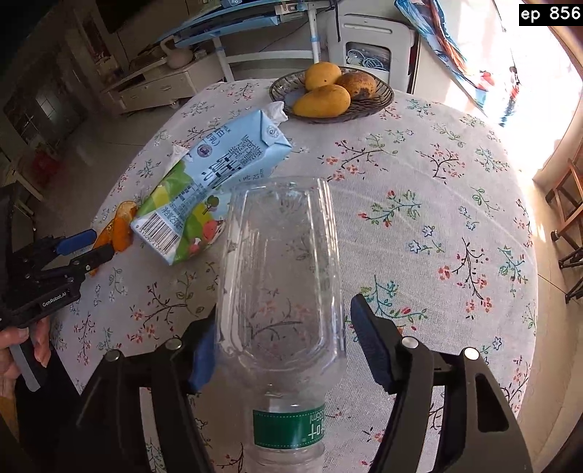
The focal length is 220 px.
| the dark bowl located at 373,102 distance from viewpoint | 19.5 centimetres |
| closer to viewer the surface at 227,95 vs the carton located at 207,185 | The carton located at 207,185 |
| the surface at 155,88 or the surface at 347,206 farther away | The surface at 155,88 |
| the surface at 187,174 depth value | 13.2 centimetres |
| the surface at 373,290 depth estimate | 13.0 centimetres |
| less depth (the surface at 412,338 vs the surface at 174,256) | The surface at 412,338 |
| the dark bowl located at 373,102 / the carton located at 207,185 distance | 19.3 centimetres |
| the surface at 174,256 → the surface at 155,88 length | 165.8 centimetres |
